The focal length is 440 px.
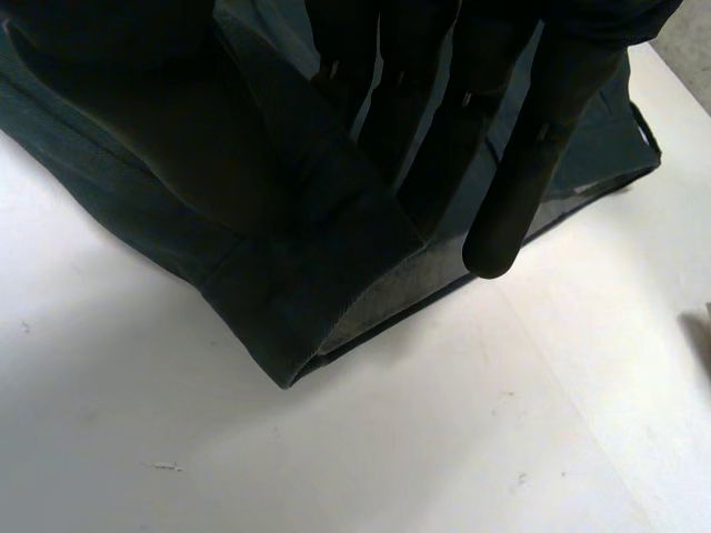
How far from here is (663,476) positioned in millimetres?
214

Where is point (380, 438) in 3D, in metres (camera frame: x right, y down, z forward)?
(0.011, 0.064, 0.159)

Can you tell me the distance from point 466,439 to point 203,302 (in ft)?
0.376

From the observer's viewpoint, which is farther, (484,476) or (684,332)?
(684,332)

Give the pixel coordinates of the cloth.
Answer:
(288, 279)

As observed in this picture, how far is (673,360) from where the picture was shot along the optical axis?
0.851 feet

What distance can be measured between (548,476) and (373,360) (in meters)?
0.092

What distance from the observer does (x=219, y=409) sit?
14.1cm

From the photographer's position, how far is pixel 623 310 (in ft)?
0.850

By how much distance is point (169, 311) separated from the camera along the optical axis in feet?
0.482

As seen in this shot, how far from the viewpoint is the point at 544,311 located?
0.747 ft

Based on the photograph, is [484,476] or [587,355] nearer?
[484,476]

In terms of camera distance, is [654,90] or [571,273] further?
[654,90]

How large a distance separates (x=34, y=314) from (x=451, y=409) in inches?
5.92

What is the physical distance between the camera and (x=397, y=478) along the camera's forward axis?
6.12 inches

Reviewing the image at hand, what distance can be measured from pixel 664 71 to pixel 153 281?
0.671 meters

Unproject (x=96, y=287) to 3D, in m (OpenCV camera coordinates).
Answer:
(-0.082, 0.008, 0.140)

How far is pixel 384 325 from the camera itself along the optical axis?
0.594ft
